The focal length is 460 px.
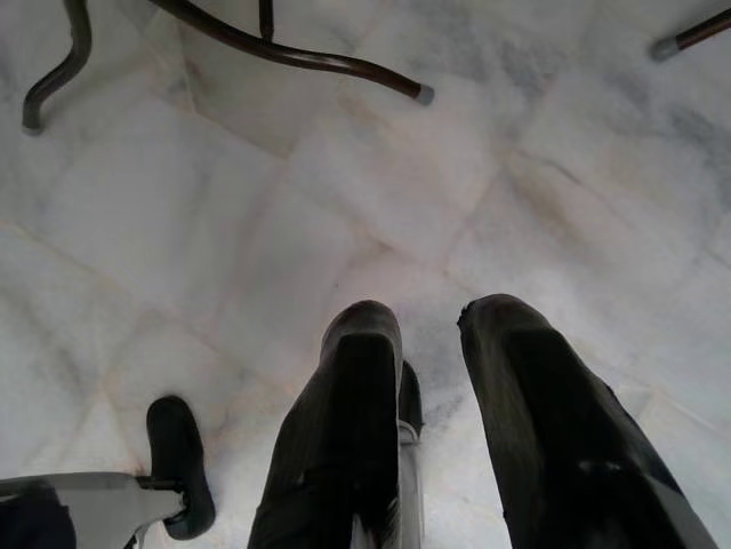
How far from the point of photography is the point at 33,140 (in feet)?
2.465

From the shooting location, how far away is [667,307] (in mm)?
612

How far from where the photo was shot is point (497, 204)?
2.118 ft

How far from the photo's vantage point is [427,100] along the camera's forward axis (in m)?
0.663

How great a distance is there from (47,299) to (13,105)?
0.339 metres

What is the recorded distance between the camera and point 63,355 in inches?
27.82

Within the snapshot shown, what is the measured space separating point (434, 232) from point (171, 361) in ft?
1.424

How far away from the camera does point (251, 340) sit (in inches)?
26.48

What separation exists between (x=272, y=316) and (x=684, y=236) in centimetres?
58.2

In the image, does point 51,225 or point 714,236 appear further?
point 51,225

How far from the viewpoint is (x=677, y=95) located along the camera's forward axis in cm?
62.9

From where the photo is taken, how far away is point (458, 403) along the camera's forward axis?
2.072ft

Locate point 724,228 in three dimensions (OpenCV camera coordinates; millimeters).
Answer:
(480, -57, 610)

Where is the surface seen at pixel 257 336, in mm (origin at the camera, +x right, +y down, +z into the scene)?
(-160, 97, 672)

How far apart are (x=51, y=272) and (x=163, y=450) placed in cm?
33.5

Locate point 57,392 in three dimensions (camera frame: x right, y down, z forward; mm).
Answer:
(-478, 189, 703)

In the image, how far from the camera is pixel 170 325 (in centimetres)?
68.9

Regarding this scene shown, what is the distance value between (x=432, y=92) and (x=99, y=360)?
2.111 feet

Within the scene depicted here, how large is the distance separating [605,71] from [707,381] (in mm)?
443
